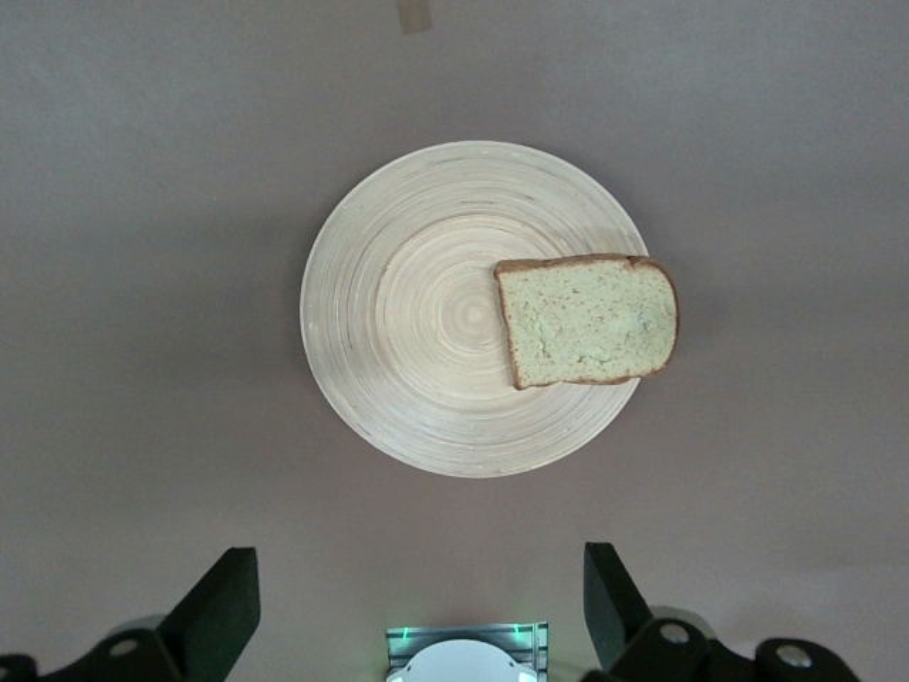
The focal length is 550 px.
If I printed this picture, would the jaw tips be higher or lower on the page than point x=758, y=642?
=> higher
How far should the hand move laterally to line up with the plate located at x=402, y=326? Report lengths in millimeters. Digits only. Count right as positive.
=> -41
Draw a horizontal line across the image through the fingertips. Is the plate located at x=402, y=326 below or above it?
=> above
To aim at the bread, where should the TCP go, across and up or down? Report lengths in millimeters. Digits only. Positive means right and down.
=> +120, -60
